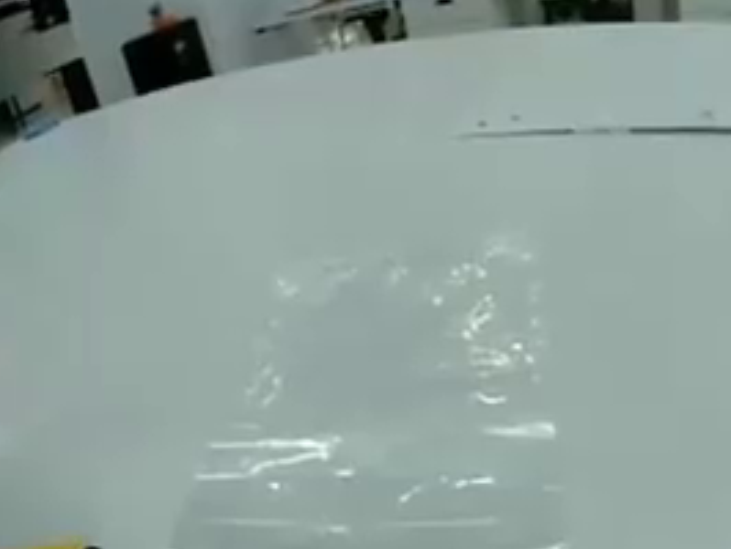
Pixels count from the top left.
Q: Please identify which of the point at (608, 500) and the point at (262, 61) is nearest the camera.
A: The point at (608, 500).
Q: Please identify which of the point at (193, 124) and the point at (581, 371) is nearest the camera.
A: The point at (581, 371).
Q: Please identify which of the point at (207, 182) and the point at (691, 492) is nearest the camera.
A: The point at (691, 492).
